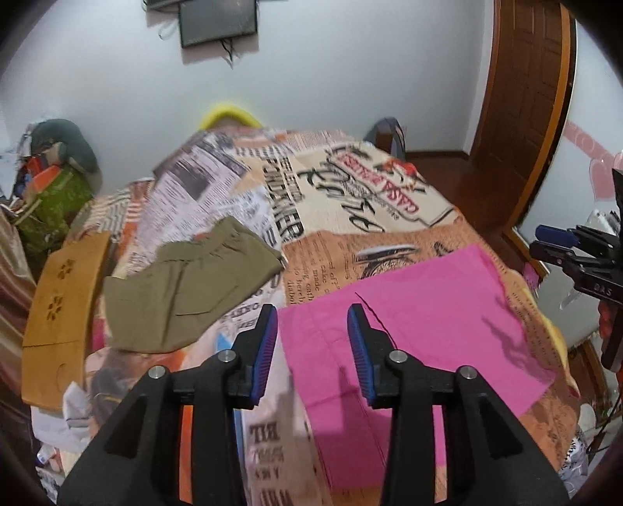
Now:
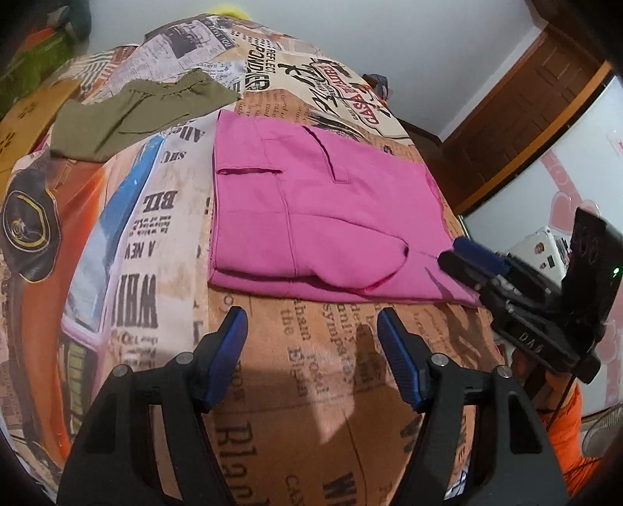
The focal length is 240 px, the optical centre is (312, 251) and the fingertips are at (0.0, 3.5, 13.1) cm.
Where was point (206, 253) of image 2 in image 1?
[321, 471]
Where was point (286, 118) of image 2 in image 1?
[338, 280]
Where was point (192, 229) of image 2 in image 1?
[303, 458]
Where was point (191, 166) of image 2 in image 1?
[277, 391]
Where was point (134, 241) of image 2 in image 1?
[260, 467]
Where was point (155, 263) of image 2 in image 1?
[285, 482]
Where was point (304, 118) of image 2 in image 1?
[354, 266]
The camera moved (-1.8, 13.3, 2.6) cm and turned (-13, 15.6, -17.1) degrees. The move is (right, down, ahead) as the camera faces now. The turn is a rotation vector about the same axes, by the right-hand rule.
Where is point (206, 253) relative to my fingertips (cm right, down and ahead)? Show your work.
In image 1: (321, 471)
Lens distortion: too large to triangulate
Depth: about 13.2 cm
Right of the camera: about -6.3 cm
Down from the camera: about 0.2 cm
From the fingertips = (right, down, depth) - fingertips = (-6.3, 0.2, 13.2) - (0.0, 3.5, 13.1) = (-6.3, -3.3, 0.1) cm
Between the fingers? no
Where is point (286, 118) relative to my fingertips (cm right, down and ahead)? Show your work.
In image 1: (338, 280)
Lens distortion: too large to triangulate
Depth: about 27.5 cm
Right of the camera: about -3.4 cm
Down from the camera: about -17.2 cm
From the fingertips = (right, down, depth) - fingertips = (-3.4, -17.2, 27.5) - (0.0, 3.5, 13.1) = (-3.4, -20.7, 14.4) cm
Between the fingers? no
